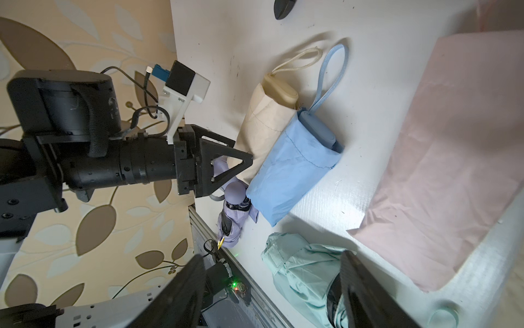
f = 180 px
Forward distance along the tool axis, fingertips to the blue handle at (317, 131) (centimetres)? 13.1 centimetres.
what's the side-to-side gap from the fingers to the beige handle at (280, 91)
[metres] Right: 0.016 metres.
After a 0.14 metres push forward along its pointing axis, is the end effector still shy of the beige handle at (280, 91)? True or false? True.
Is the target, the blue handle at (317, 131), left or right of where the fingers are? Right.
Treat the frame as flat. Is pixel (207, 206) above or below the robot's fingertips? Above.
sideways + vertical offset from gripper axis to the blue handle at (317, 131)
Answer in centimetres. Right: 5.4 centimetres, up: 2.5 centimetres.
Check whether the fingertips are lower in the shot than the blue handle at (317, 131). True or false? True.
